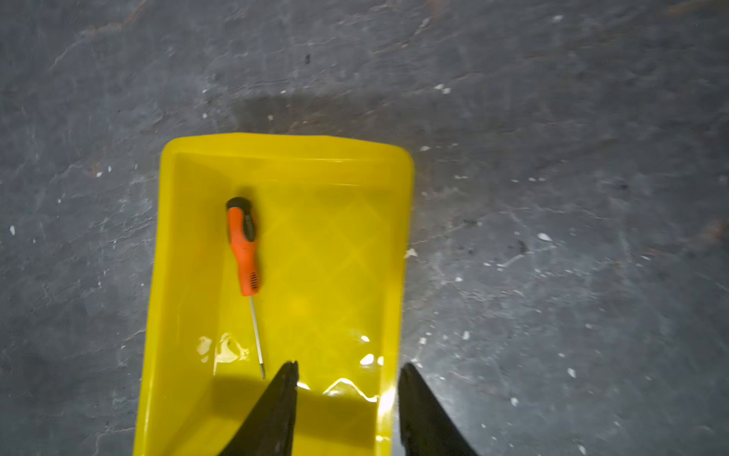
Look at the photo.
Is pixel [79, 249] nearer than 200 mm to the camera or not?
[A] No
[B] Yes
A
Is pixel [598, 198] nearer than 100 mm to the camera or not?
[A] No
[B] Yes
A
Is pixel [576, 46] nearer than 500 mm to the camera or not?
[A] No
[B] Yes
B
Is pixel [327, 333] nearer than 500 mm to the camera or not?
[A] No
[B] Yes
B
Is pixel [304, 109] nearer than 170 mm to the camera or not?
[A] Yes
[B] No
B
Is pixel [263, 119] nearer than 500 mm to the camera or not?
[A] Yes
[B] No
A
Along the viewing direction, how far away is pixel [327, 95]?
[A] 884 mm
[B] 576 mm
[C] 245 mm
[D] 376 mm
C
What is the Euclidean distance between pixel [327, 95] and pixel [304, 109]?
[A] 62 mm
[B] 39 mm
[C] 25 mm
C
